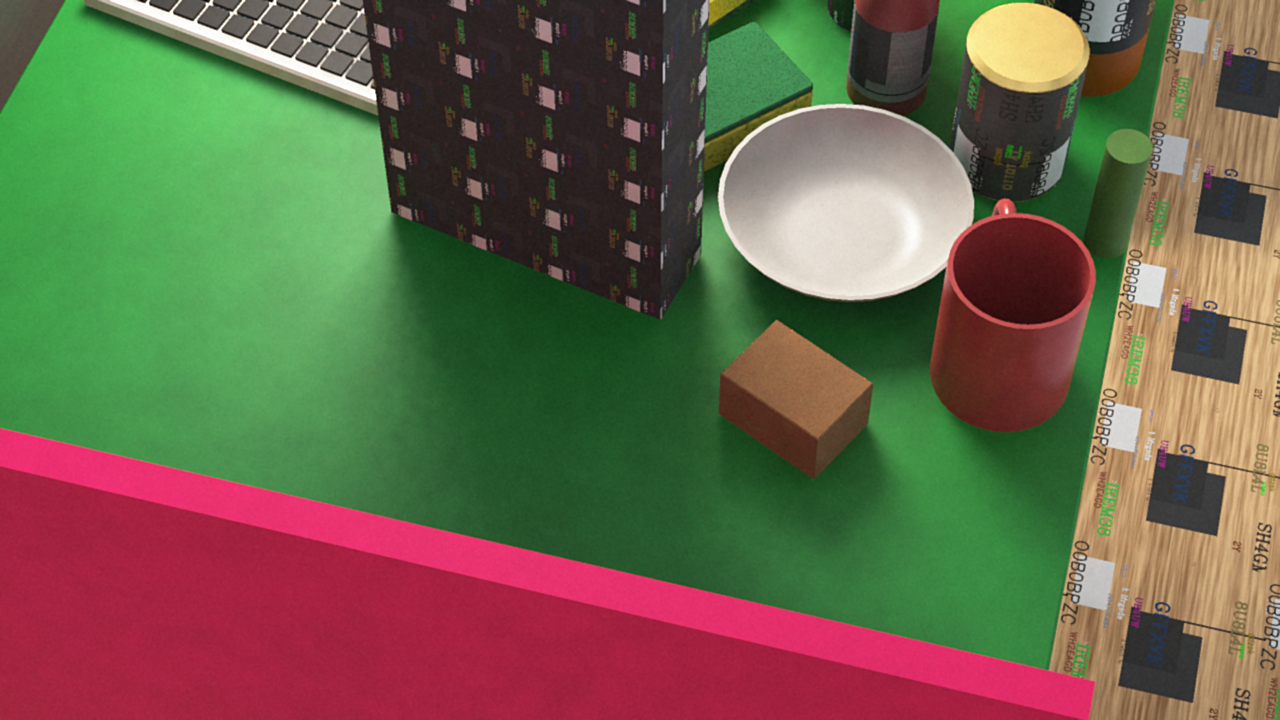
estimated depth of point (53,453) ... 1.10 metres
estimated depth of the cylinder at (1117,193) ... 1.41 metres
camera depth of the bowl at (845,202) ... 1.48 metres
